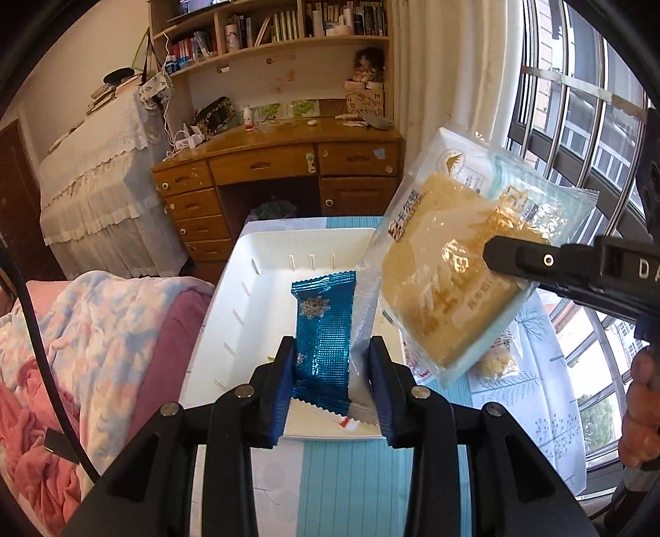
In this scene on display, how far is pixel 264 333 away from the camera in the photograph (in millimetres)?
394

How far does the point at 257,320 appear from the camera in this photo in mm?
410

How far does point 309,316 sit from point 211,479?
0.268ft

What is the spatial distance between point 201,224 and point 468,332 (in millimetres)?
1376

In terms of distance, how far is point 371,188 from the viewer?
1.053m

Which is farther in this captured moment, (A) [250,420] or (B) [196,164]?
(B) [196,164]

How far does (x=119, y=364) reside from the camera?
0.451m

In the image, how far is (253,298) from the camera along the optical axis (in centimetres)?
44.2

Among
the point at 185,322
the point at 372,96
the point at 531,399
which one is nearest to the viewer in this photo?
the point at 531,399

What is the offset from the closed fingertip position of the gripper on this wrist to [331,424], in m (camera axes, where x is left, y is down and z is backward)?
(-0.005, 0.152, -0.162)

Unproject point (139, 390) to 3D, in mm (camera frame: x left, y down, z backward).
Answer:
(460, 268, -447)

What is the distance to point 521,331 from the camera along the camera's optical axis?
1.155 feet

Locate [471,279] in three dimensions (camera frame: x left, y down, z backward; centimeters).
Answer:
(-8.0, 0.0, -12.6)

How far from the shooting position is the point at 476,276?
124mm

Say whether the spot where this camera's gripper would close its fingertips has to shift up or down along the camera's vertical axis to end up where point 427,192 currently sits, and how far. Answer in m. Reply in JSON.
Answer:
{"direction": "up", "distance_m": 0.091}

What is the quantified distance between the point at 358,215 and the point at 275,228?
2.132 feet

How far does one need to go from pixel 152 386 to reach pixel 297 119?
140.1cm

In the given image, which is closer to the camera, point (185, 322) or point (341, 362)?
point (341, 362)

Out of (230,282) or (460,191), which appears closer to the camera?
(460,191)

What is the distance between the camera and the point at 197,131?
1075mm

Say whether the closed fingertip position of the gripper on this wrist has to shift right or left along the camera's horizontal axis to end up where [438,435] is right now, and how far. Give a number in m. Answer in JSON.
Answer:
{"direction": "right", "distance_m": 0.030}

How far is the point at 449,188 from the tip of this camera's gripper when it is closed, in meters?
0.120

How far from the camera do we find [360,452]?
0.862 ft

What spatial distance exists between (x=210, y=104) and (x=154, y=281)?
124.0 centimetres

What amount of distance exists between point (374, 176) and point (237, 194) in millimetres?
744

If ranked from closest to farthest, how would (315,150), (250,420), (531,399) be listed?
(250,420), (531,399), (315,150)

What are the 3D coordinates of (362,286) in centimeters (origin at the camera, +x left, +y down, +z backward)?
(-1.6, 0.3, -11.5)
